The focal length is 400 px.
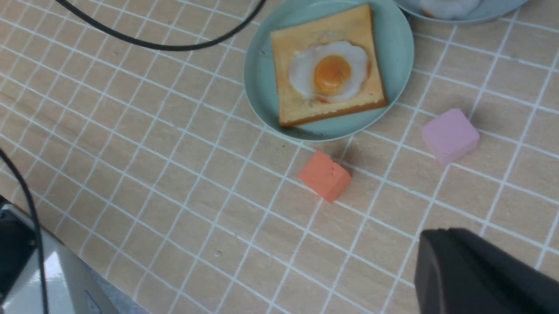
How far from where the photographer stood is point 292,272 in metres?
0.393

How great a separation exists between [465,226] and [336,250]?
119mm

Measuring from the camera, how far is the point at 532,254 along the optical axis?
0.334 m

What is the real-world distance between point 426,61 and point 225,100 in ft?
0.754

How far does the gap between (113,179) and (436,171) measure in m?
0.377

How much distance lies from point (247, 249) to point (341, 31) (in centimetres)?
25.4

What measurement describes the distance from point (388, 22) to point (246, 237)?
0.275 metres

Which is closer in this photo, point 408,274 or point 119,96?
point 408,274

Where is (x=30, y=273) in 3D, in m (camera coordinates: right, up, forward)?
(-0.319, -0.135, 0.492)

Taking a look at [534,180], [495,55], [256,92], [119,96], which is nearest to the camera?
[534,180]

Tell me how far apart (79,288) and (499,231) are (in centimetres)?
48.8

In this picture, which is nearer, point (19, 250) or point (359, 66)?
point (359, 66)

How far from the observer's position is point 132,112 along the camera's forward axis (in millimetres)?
515

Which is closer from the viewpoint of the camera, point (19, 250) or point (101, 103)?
point (19, 250)

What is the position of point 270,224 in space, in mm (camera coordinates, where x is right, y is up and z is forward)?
(-18, -63, 415)

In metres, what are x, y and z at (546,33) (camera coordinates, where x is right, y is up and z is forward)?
(0.247, 0.125, 0.379)

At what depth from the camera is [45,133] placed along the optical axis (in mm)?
554

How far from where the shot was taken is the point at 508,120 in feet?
1.209

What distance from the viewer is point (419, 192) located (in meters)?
0.376

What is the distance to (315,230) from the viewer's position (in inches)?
15.65

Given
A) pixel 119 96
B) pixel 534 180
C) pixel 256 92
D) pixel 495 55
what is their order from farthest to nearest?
pixel 119 96 → pixel 256 92 → pixel 495 55 → pixel 534 180

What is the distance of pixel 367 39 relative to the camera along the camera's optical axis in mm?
415

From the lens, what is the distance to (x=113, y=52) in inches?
21.89
